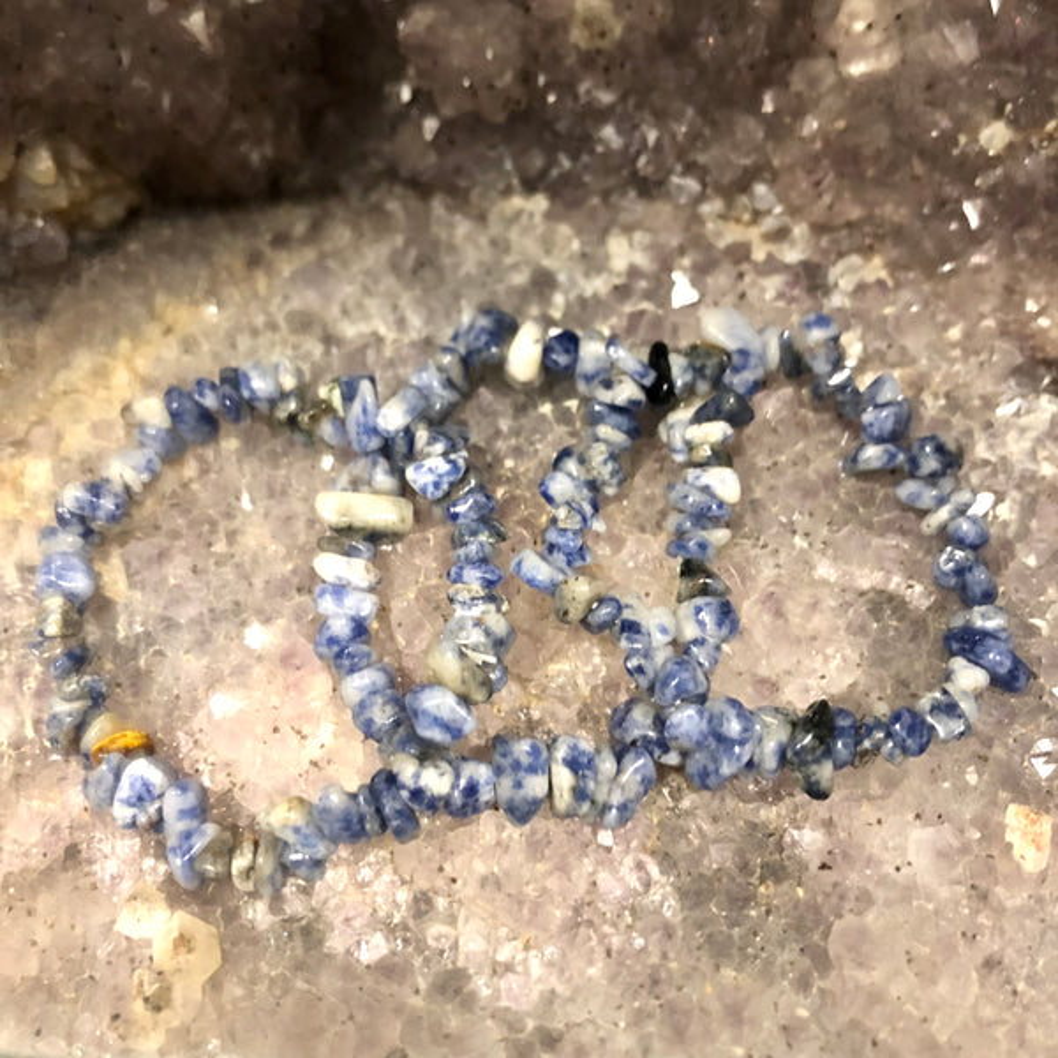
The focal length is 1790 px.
The white stone chip at pixel x=365, y=512 measures 5 mm across.
The stone chip bead at pixel x=191, y=834 lies at roughly 224 mm from the camera.
Looking through the camera, the white stone chip at pixel x=365, y=512 is about 232 mm away.
The longest measurement of the white stone chip at pixel x=365, y=512 is around 13 mm.
